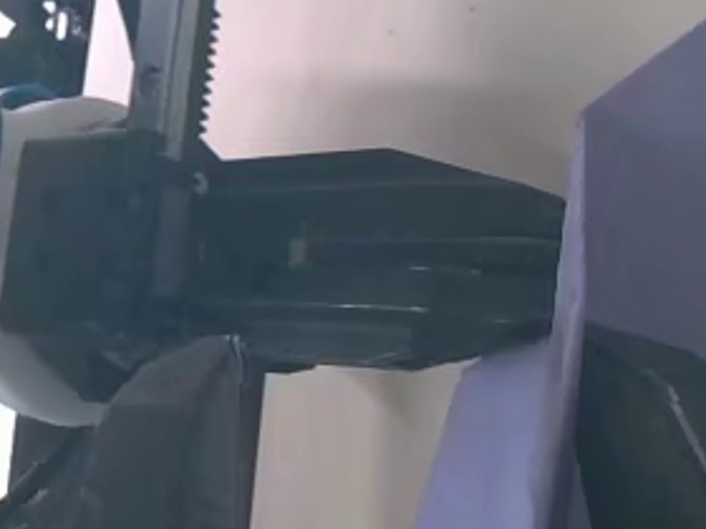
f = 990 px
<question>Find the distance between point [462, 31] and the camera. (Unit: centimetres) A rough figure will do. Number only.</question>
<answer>20</answer>
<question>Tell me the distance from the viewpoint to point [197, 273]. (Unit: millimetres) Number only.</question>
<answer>159</answer>
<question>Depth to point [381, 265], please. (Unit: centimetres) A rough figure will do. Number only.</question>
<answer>15</answer>
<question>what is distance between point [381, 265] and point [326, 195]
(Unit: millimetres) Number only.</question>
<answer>15</answer>
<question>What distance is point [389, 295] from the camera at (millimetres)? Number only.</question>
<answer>149</answer>
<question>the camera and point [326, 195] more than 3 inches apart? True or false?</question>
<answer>True.</answer>
